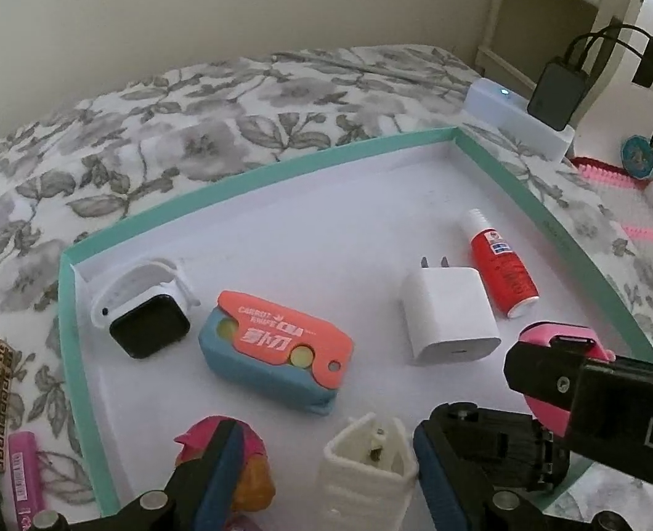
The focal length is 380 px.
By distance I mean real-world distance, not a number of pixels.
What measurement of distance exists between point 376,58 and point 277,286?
0.360 m

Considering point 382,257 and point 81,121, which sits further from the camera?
point 81,121

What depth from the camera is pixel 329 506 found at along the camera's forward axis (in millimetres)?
102

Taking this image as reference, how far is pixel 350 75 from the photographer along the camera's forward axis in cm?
38.4

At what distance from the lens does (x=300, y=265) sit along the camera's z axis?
0.710ft

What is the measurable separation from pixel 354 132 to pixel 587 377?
0.276 meters

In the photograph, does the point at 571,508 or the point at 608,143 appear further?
the point at 608,143

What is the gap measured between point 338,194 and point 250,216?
60 millimetres

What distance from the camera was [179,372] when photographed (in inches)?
6.85

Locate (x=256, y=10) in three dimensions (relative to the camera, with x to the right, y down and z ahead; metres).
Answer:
(-0.087, -0.336, 0.403)

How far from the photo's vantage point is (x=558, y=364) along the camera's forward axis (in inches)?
4.04

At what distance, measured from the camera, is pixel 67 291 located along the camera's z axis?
0.579 ft

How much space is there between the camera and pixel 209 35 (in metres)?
0.407

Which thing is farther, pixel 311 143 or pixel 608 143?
pixel 608 143

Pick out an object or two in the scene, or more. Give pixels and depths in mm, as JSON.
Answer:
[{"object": "white watch", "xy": [142, 308], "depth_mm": 160}, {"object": "teal-rimmed white tray", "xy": [265, 169], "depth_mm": 227}, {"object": "white charger", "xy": [450, 317], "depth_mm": 169}, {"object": "red bottle", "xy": [502, 274], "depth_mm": 200}, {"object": "blue-orange case", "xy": [275, 354], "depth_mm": 161}, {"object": "pink tube", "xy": [25, 478], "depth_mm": 125}]

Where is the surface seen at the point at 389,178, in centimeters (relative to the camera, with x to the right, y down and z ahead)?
(4.5, -6.4, 26.7)

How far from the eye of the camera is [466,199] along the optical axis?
26.2 centimetres

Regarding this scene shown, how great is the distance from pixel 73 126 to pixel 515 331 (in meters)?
0.457
